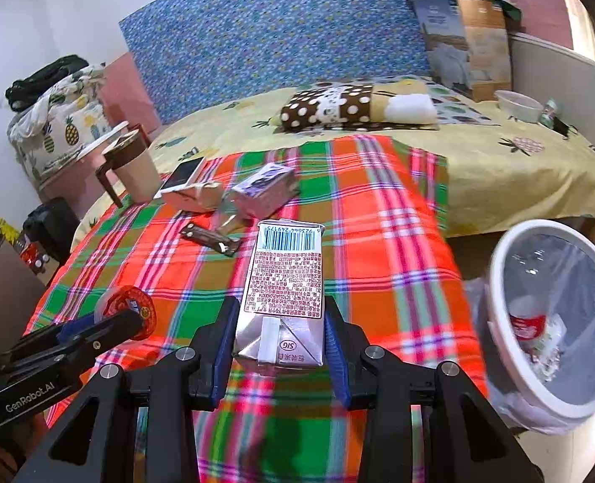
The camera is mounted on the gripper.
1. In this picture, how far from the camera is the point at [351, 50]? Use millimeters.
around 1069 millimetres
2. Give the 3D distance separating the point at [66, 158] and the point at [351, 50]. Use millimeters.
around 1470 millimetres
3. What's the depth to the point at [336, 123]? Use millimeters.
around 705 millimetres
4. what is distance between the point at [336, 123] and the point at [373, 236]
Use millimeters.
around 565 millimetres
5. Report the depth value at the point at [184, 201]. Use millimeters.
around 345 millimetres
6. Looking at this photo, what's the depth of the point at [373, 236]? Use millimeters.
around 257 millimetres
